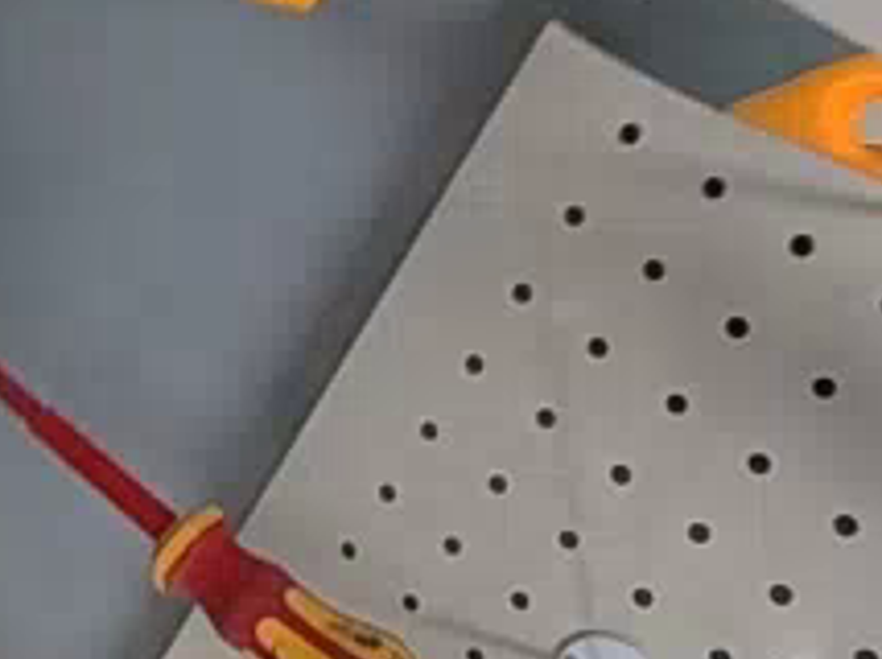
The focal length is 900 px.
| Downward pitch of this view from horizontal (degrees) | 67 |
